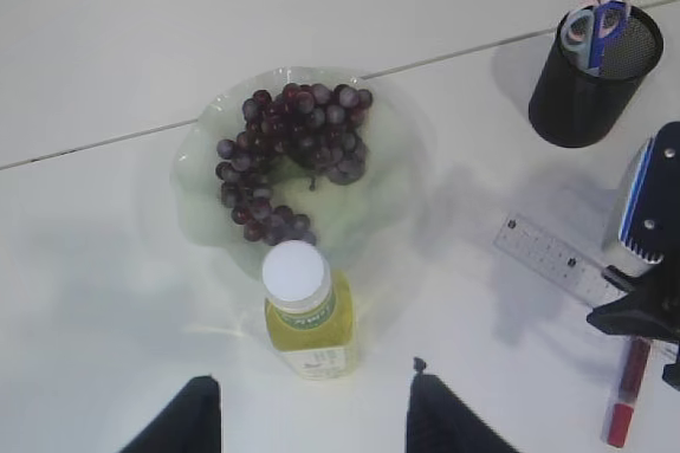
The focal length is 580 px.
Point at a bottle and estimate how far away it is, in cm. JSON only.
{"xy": [308, 304], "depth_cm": 34.0}
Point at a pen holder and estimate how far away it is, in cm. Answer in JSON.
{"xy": [576, 105], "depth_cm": 51.4}
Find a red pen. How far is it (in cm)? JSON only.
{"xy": [639, 351], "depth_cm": 49.0}
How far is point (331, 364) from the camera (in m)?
0.454
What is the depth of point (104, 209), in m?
0.610
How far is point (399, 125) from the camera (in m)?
0.544
